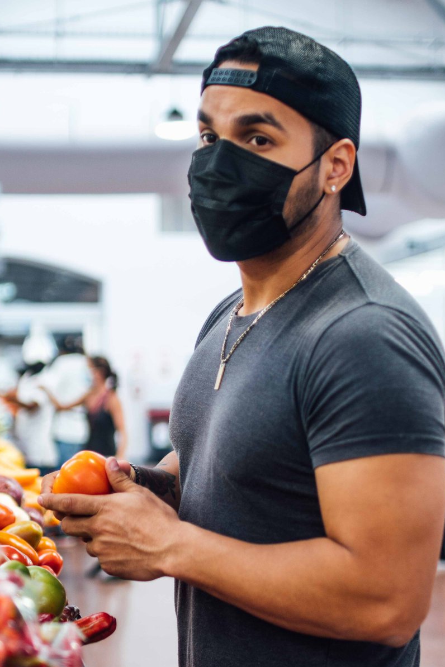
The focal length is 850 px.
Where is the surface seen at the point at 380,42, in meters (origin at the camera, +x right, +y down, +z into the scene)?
(1.96, -3.60, 10.94)

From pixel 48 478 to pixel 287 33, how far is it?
798 mm

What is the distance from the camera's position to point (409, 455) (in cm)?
104

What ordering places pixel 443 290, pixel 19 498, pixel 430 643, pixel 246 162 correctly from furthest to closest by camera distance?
1. pixel 443 290
2. pixel 430 643
3. pixel 19 498
4. pixel 246 162

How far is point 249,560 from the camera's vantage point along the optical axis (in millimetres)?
1121

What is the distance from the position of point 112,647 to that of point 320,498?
345 centimetres

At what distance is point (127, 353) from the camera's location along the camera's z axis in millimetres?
12676

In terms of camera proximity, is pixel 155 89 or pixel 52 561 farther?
pixel 155 89

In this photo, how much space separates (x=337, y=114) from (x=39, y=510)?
1335 millimetres

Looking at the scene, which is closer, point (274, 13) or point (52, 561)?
point (52, 561)

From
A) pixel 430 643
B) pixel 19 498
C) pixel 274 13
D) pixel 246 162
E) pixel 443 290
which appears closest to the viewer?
pixel 246 162

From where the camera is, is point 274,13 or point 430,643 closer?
point 430,643

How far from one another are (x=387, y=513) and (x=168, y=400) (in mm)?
11468

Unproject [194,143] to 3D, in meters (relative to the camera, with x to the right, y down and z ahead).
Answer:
(-0.25, -1.70, 7.77)

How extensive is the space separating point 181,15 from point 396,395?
26.8 feet

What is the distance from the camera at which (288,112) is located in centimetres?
128

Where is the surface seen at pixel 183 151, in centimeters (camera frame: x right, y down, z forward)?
(-36, -162, 770)

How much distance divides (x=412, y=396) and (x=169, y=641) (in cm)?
360

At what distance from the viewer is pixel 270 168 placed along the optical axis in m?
1.32

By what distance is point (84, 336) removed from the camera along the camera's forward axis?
1292cm

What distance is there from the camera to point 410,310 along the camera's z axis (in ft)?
3.79

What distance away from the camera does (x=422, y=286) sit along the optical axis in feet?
45.0

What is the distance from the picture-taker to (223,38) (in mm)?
11319
